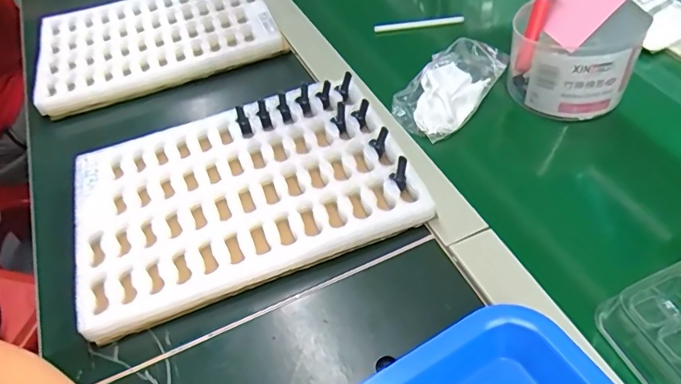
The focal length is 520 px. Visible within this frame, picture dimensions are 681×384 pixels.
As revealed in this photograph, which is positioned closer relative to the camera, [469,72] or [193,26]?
[469,72]

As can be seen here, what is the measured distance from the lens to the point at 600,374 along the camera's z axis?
30.6 cm

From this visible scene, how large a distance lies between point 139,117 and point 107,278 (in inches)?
9.60

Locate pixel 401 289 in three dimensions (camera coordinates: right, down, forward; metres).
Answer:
(0.045, 0.072, 0.386)

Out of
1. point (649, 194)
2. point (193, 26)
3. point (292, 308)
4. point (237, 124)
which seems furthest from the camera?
point (193, 26)

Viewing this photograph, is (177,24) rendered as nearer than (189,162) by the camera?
No

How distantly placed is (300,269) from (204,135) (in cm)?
17.6

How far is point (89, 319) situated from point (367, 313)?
19.4 cm

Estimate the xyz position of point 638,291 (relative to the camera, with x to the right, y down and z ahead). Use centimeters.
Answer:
(19.3, 6.4, 33.6)

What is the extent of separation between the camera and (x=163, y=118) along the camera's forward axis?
1.894 ft

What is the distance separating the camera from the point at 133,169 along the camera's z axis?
1.539 ft

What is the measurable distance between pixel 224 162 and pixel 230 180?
0.02m

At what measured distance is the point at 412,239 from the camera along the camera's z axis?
41.0 centimetres

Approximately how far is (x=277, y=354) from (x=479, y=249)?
17.3 centimetres

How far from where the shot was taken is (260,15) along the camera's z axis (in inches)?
23.89

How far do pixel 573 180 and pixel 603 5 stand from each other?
200 mm

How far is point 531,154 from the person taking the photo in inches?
22.30

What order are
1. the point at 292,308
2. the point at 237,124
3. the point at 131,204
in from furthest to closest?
the point at 237,124, the point at 131,204, the point at 292,308

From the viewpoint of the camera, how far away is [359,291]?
38.7cm

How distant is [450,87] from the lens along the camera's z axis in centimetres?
49.3

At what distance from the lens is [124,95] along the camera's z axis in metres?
0.56

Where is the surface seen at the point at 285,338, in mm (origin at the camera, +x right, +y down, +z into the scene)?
(-39, 103, 365)
